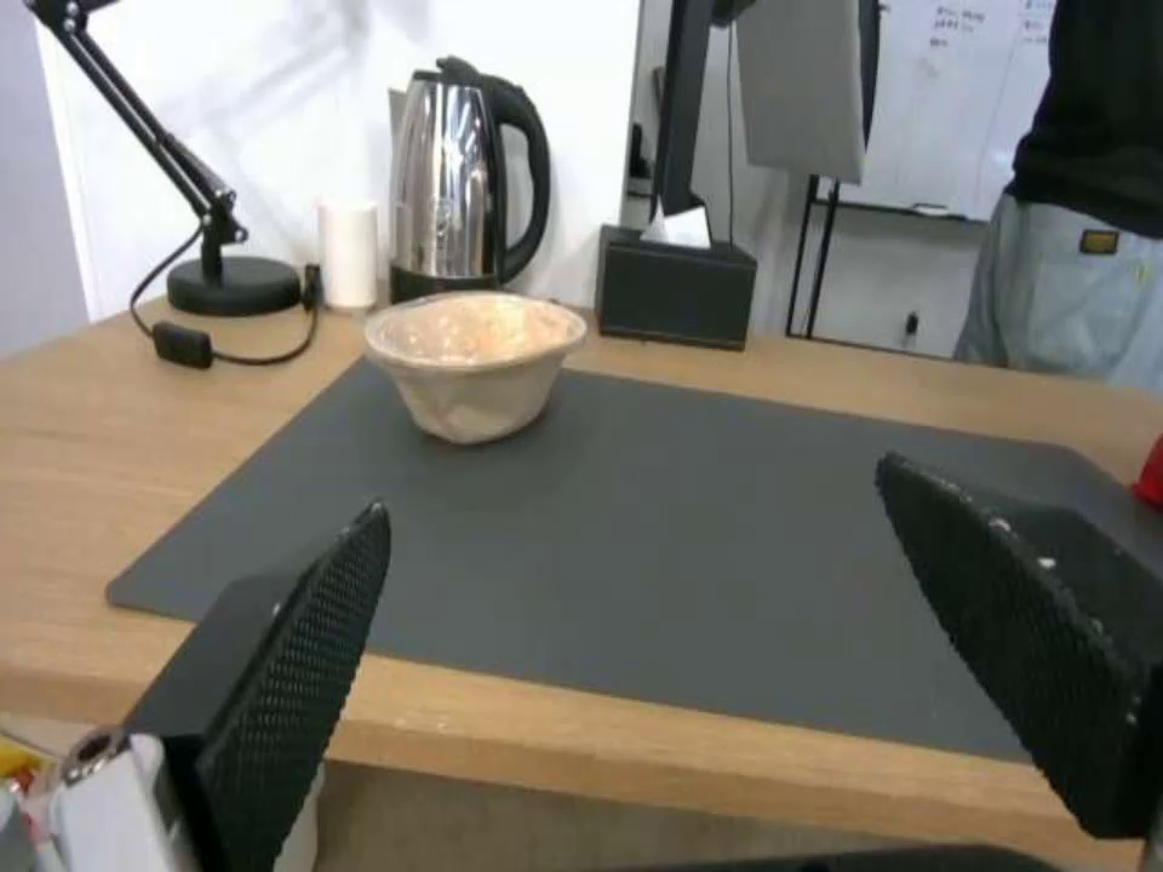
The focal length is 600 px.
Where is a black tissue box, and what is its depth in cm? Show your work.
Pixel: (685, 294)
Endpoints: (598, 279), (752, 296)
Size in the image = √((752 − 598)² + (296 − 279)²) = 155 px
Real size ≈ 20.3 cm
Distance from the camera = focal length × real size / size in the image = 600 × 20.3 / 155 = 78.6 cm
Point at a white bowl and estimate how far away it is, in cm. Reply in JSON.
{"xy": [482, 383], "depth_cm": 44.6}
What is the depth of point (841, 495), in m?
0.50
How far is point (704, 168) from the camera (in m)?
2.78
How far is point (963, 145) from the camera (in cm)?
246.7
